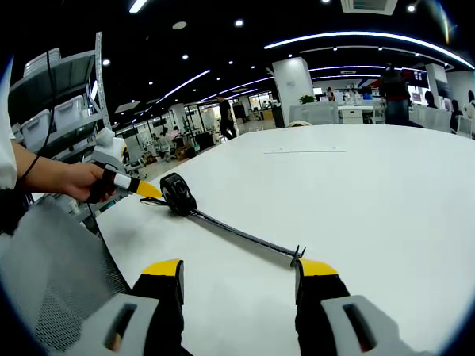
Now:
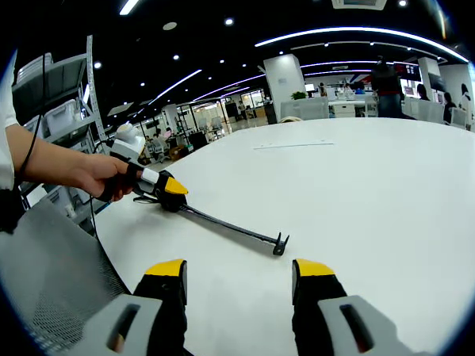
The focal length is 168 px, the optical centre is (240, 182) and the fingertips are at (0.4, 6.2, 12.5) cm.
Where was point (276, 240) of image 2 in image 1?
[294, 252]
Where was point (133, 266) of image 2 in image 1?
[137, 268]
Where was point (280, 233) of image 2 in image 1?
[298, 246]
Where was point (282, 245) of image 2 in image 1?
[298, 256]
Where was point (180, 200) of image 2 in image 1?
[190, 205]
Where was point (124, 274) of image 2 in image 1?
[128, 276]
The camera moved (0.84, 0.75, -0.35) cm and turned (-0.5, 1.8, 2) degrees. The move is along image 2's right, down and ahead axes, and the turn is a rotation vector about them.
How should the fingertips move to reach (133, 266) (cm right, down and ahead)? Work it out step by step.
Match in image 1: (137, 268)
Lens distortion: too large to triangulate
Depth by eye ≈ 20.4 cm
Right of the camera ≈ -17.1 cm
Down from the camera ≈ 13.5 cm
Offset = (right, down, depth) - fingertips = (-17.1, 13.5, 20.4) - (0.4, 6.2, 12.5) = (-17.5, 7.3, 7.9) cm
Between the fingers? no
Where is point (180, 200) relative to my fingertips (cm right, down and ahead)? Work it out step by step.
Match in image 1: (190, 205)
Lens distortion: small
With the camera's turn undone = (190, 205) rotated by (0.5, -1.8, -2) degrees = (185, 206)
Disparity in y = 206 - 200 = 6 px, too small to triangulate
Depth by eye ≈ 34.0 cm
Right of the camera ≈ -12.8 cm
Down from the camera ≈ 3.9 cm
Offset = (right, down, depth) - fingertips = (-12.8, 3.9, 34.0) - (0.4, 6.2, 12.5) = (-13.2, -2.3, 21.5) cm
Between the fingers? no
